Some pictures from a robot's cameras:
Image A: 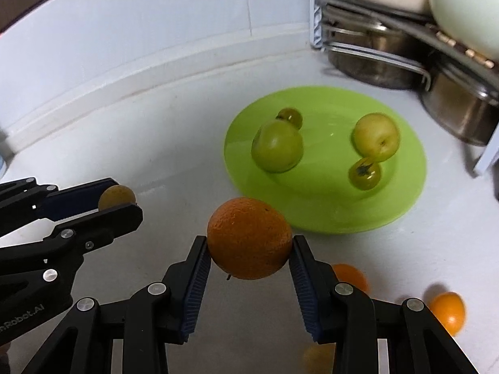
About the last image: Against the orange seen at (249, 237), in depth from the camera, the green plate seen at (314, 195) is farther.
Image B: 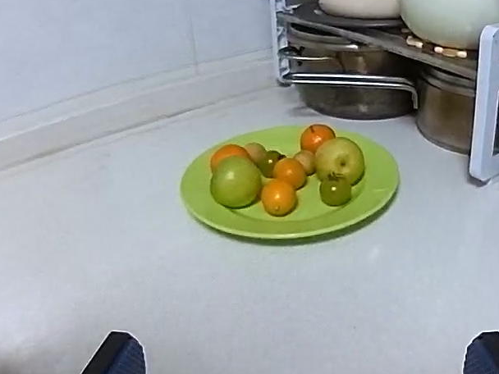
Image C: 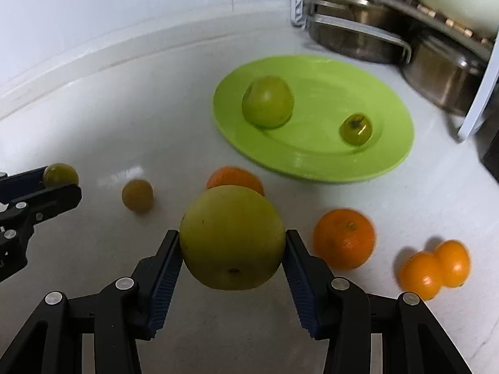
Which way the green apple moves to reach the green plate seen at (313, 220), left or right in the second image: right.
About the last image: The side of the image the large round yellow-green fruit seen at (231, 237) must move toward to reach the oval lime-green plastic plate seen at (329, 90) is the right.
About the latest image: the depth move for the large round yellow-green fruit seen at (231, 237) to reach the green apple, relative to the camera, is farther
